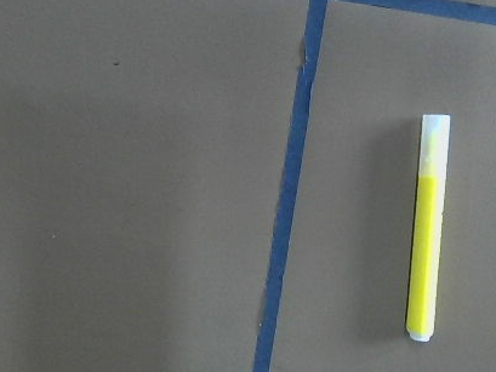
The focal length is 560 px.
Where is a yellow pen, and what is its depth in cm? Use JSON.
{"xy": [434, 147], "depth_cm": 33.2}
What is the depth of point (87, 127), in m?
0.339
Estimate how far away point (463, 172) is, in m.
0.344
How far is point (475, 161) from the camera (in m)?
0.344
